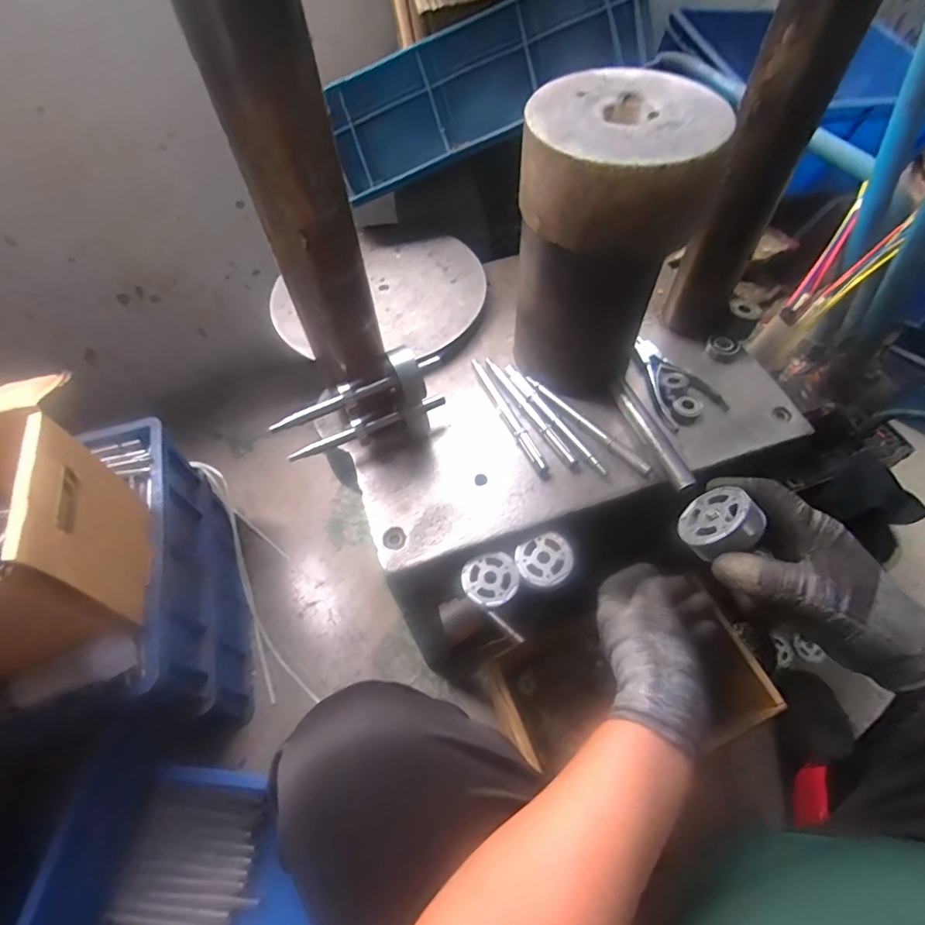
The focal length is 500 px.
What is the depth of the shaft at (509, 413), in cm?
53.5
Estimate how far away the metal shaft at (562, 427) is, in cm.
52.0
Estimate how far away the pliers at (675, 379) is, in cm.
54.6
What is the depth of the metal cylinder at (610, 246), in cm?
46.4
